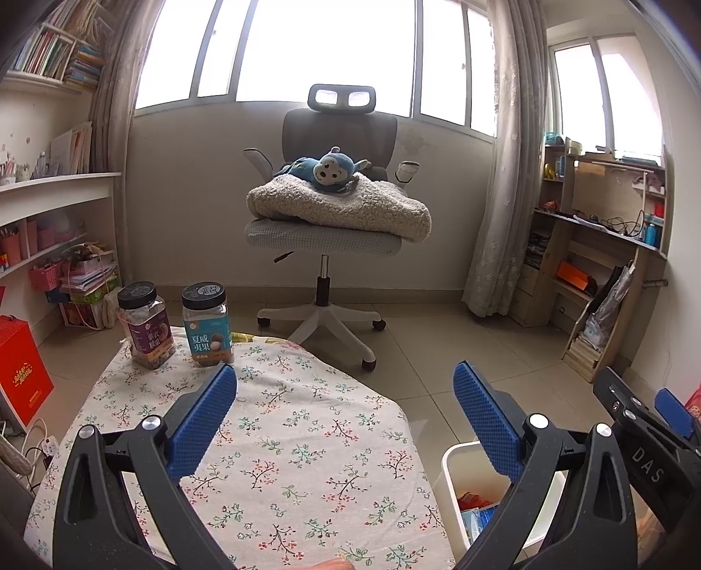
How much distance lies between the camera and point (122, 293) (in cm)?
41.9

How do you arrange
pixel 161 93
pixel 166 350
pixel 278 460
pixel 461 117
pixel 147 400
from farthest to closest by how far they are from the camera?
pixel 461 117
pixel 161 93
pixel 166 350
pixel 147 400
pixel 278 460

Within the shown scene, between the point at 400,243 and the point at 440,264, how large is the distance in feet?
2.819

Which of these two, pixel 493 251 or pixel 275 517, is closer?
pixel 275 517

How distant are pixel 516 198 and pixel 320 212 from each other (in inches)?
43.04

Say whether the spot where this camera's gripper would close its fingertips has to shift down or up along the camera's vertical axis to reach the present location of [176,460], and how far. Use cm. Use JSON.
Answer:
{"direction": "down", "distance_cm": 1.7}

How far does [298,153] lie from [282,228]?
521 mm

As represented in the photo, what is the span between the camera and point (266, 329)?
118.3cm

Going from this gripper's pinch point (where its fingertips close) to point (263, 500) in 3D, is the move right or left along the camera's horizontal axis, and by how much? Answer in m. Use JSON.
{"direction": "left", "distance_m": 0.108}

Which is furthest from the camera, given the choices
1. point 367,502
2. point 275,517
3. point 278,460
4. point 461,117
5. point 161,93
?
point 461,117

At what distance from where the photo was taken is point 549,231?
1248 mm

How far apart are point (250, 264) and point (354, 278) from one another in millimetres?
569

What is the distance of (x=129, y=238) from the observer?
3.667 ft

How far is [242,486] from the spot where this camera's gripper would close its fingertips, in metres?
0.312

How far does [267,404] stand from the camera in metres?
0.445

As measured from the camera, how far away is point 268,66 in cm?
98.9

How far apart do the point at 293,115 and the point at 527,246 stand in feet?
4.839

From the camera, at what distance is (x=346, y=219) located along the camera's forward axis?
72.0cm

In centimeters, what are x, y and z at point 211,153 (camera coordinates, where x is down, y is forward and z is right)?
(-68.1, 110.0, -66.2)

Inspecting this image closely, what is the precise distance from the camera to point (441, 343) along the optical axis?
119.6cm

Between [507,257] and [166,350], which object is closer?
[166,350]

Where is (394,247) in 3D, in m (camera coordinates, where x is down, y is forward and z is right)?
(-0.127, 0.780, 0.145)

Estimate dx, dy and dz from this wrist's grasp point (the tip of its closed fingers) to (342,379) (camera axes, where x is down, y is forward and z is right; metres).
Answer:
(0.167, 0.458, -0.006)

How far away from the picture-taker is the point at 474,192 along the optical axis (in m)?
1.424

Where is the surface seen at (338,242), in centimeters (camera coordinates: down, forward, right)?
(-13.4, 74.5, -1.7)

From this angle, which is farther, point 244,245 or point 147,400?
point 244,245

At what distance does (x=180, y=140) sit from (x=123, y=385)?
121.4 centimetres
